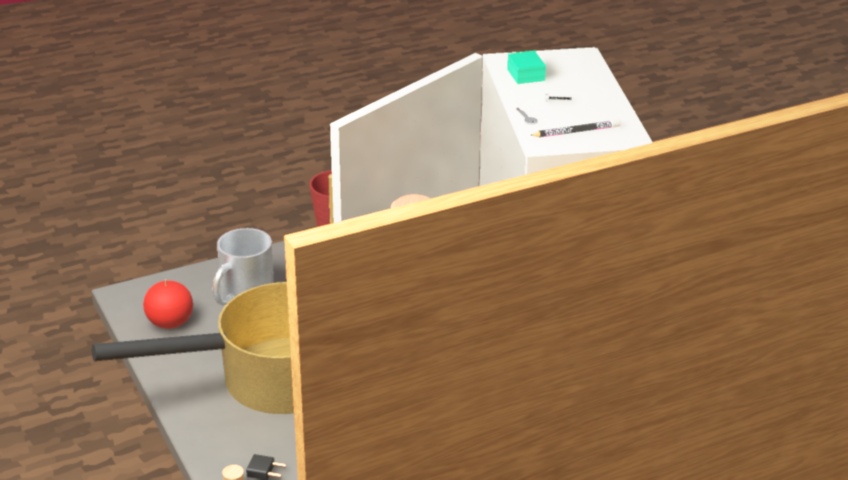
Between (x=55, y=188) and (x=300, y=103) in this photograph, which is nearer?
(x=55, y=188)

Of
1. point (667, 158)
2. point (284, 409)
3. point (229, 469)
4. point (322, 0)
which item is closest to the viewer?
point (667, 158)

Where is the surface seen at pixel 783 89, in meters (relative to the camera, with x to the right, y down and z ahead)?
(1.062, -0.445, 4.272)

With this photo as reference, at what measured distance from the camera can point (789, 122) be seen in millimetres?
1327

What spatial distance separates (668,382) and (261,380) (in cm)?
62.7

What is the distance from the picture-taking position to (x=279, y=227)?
3.619 metres

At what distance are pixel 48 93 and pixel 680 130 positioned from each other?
1.827 metres

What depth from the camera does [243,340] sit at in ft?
6.549

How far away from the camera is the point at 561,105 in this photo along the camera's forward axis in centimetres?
196.3

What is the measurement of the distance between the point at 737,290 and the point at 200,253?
7.448 feet

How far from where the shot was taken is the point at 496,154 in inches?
85.92

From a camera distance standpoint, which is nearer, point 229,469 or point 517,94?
point 229,469

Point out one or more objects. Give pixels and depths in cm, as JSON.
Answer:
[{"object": "block", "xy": [526, 67], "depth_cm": 200.3}, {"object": "mug", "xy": [242, 263], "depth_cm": 204.3}]

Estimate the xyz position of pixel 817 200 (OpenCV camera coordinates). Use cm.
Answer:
(38.1, -3.8, 140.0)

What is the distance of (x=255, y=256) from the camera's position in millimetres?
2042

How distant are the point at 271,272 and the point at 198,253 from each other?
4.818 ft

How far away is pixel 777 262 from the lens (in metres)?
1.419

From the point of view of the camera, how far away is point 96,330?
325.2 cm
